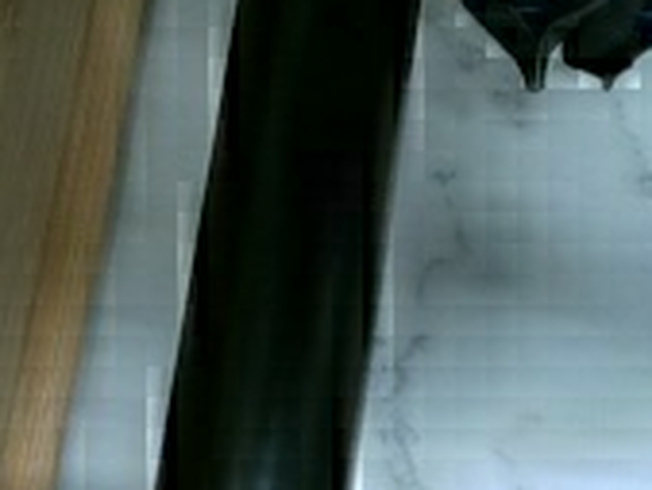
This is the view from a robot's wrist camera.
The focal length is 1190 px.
From where the picture was taken, the spot at [167, 90] is about 20.2 cm away.
The estimated depth of the spot at [630, 167] from the camera is 19.2 cm.
The z-distance from the camera to the spot at [136, 422] is 18.9 cm.
